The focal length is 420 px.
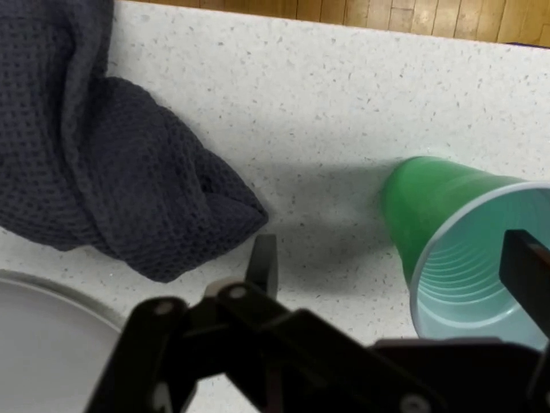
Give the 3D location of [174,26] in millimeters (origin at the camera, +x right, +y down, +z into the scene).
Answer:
(-56, -102, 241)

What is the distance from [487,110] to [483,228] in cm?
7.9

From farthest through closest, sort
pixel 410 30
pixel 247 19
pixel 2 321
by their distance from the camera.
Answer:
pixel 410 30 → pixel 2 321 → pixel 247 19

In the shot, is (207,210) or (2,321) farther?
(2,321)

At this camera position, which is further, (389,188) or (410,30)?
(410,30)

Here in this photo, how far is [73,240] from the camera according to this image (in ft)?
0.694

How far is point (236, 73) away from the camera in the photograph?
25.0cm

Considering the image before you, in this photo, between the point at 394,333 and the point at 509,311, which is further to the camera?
the point at 394,333

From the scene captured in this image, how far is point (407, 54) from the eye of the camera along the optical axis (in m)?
0.246

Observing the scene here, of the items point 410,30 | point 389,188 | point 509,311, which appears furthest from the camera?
point 410,30

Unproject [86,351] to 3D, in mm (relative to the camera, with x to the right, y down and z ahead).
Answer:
(-133, 104, 312)

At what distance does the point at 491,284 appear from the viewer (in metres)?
0.222

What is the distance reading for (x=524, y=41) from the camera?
1.052 meters

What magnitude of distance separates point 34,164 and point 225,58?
0.384 ft

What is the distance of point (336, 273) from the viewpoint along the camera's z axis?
29.7cm

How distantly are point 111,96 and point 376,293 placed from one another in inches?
8.46

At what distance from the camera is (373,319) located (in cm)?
31.1

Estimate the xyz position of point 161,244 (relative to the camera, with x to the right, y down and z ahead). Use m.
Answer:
(-0.056, 0.019, 0.214)

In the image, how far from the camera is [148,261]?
215mm

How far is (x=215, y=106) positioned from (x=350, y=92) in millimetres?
83

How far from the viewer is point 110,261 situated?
0.955ft

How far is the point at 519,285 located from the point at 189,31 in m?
0.211

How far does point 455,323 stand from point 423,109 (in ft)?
0.429
